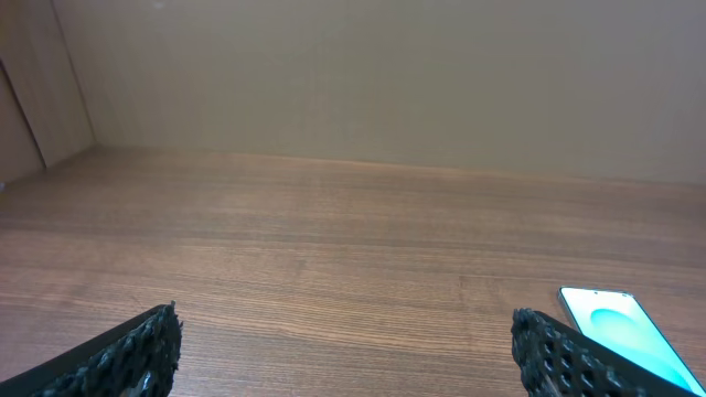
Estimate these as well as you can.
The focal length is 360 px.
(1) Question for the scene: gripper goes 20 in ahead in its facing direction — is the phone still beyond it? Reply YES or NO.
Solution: NO
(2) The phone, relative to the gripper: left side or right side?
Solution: right
